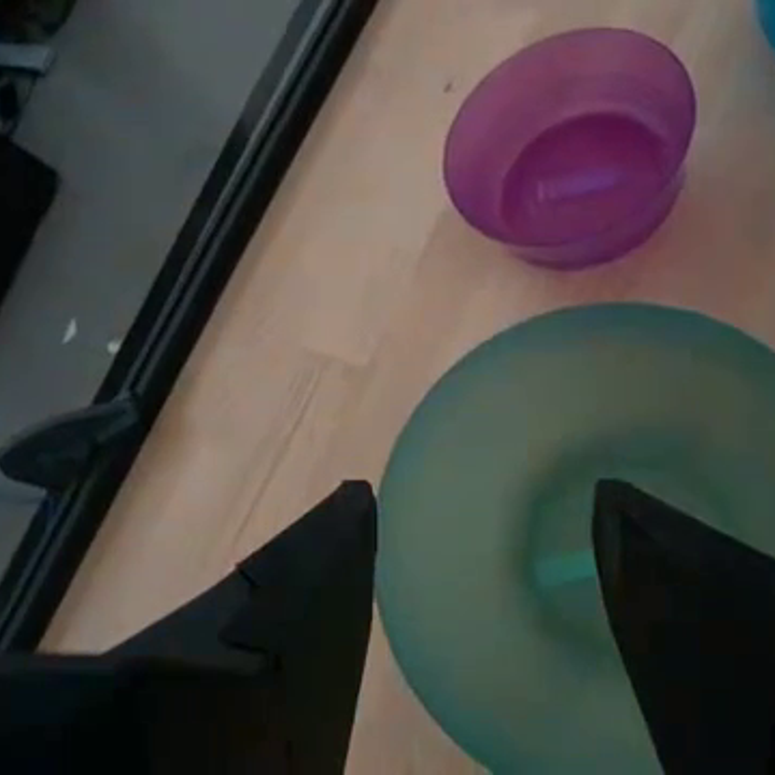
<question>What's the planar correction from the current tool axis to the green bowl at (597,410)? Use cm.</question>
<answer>5.5 centimeters to the right, 4.3 centimeters down</answer>
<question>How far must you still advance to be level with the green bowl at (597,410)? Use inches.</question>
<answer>6.2 inches</answer>
